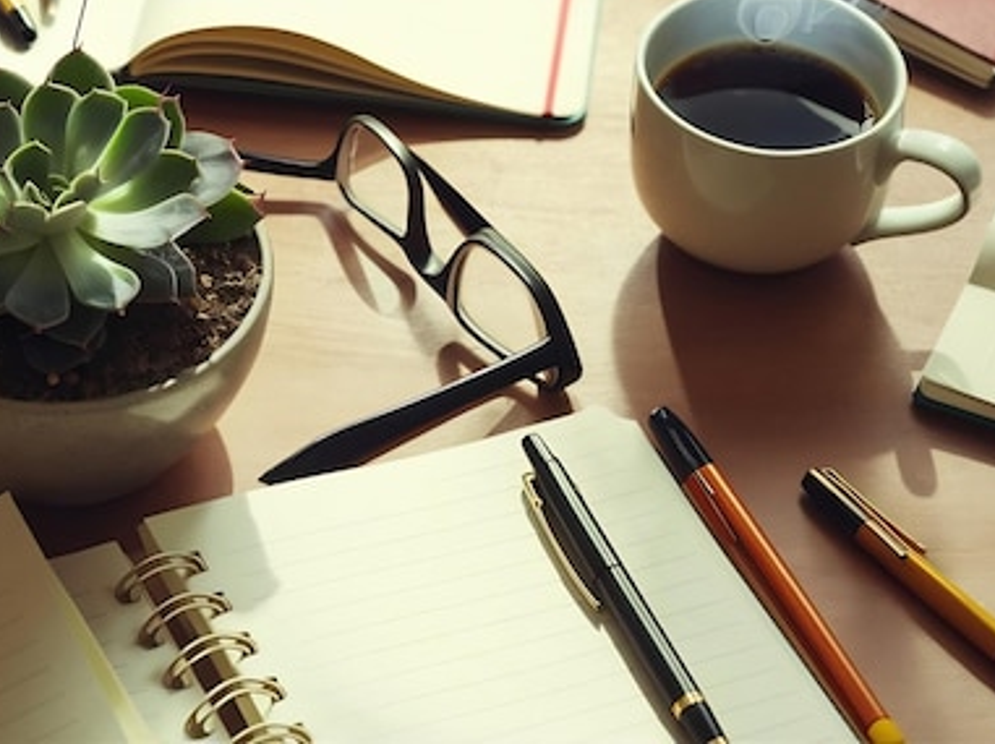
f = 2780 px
(1) Based on this photo, what's the distance between the potted succulent near (58, 280) and the white coffee cup near (769, 170)? No need to be exact. Reply in plain English.
Solution: The vector from the potted succulent near (58, 280) to the white coffee cup near (769, 170) has a length of 9in.
(2) Need depth of the white coffee cup near (769, 170) from the camera. No need to be exact. Reply in plain English.
Solution: The distance from the camera to the white coffee cup near (769, 170) is 35in.
(3) Please report the distance between the lens and the pen clip near (557, 546). No need to be exact. Reply in plain English.
Solution: The pen clip near (557, 546) has a depth from the camera of 33in.
(4) is the spot at (361, 90) further away than 70in from cam
Solution: No
(5) The black eyeglasses near (453, 278) — depth? No need to be exact. Reply in plain English.
Solution: The distance between the lens and the black eyeglasses near (453, 278) is 36in.
(6) The black eyeglasses near (453, 278) from the pen clip near (557, 546), distance? No need to be exact. Reply in plain English.
Solution: The actual distance between the black eyeglasses near (453, 278) and the pen clip near (557, 546) is close to 5in.
(7) How far does the spot at (460, 11) sit from the spot at (361, 90)? No need to be exact. Reply in plain English.
Solution: The distance separating the spot at (361, 90) and the spot at (460, 11) is roughly 2in.
